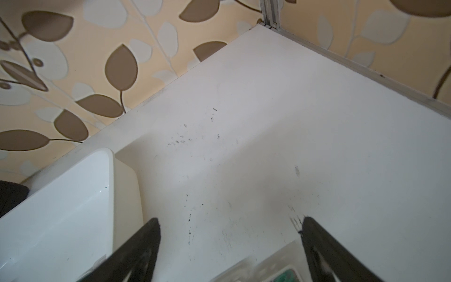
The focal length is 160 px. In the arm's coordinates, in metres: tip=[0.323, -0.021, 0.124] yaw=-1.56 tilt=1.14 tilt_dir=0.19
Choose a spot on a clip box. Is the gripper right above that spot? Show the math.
Clip box: pixel (269, 266)
Spot straight below the gripper: (266, 246)
Error right in the image ≈ 0.001 m
Error up in the image ≈ -0.017 m
Image right, in the arm's axes = (cos(yaw), sin(yaw)) = (cos(-1.56), sin(-1.56)) = (0.011, -1.000)
Image up, in the arm's axes = (-sin(yaw), cos(yaw)) = (1.000, 0.011)
Move = error right * image right + error up * image up = 0.001 * (0.011, -1.000) + (-0.017) * (1.000, 0.011) = (-0.017, -0.001) m
Target = tip + move = (0.323, -0.021) + (-0.017, -0.001) = (0.306, -0.022) m
Distance to move = sqrt((-0.017)^2 + (-0.001)^2) = 0.017 m
Lined up (within 0.02 m)? 0.017 < 0.02, so yes
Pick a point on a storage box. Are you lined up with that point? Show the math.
Storage box: pixel (73, 195)
Spot straight below the gripper: (266, 246)
Error right in the image ≈ -0.326 m
Error up in the image ≈ 0.073 m
Image right, in the arm's axes = (cos(yaw), sin(yaw)) = (cos(-1.56), sin(-1.56)) = (0.011, -1.000)
Image up, in the arm's axes = (-sin(yaw), cos(yaw)) = (1.000, 0.011)
Move = error right * image right + error up * image up = -0.326 * (0.011, -1.000) + 0.073 * (1.000, 0.011) = (0.069, 0.327) m
Target = tip + move = (0.323, -0.021) + (0.069, 0.327) = (0.392, 0.306) m
Distance to move = sqrt(0.069^2 + 0.327^2) = 0.334 m
Lined up (within 0.02 m)? 0.334 >= 0.02, so no
